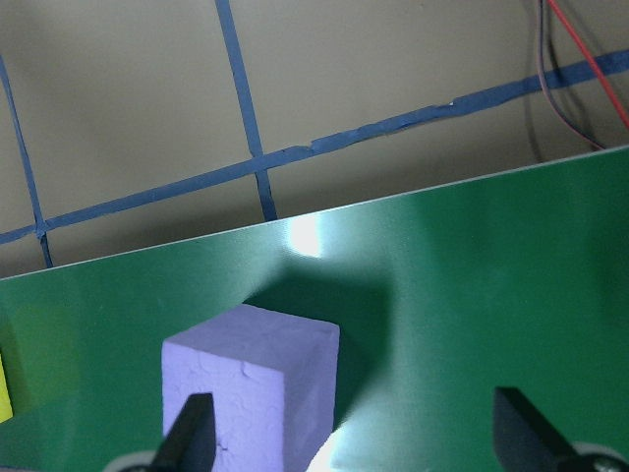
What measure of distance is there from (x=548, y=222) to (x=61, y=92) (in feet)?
1.258

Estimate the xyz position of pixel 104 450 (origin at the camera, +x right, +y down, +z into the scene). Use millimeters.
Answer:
(-144, 145, 306)

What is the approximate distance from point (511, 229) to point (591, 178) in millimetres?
33

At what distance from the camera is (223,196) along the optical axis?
32.5cm

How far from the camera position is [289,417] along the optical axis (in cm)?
18.4

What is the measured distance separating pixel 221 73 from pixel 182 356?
7.85 inches

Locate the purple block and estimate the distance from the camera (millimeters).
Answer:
(252, 393), 183 millimeters

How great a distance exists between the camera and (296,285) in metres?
0.228

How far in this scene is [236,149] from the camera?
1.032ft

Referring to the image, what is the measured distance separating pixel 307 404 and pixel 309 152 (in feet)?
0.516

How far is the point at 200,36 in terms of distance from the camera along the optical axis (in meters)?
0.314

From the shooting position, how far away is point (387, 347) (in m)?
0.211

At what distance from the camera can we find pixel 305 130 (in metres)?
0.291

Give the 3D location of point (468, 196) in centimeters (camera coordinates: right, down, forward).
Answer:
(6.1, -1.6, 18.7)

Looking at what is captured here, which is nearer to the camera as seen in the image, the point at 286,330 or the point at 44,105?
the point at 286,330

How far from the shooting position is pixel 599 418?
0.177 metres

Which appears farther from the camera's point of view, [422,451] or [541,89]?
[541,89]

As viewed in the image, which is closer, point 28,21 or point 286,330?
point 286,330
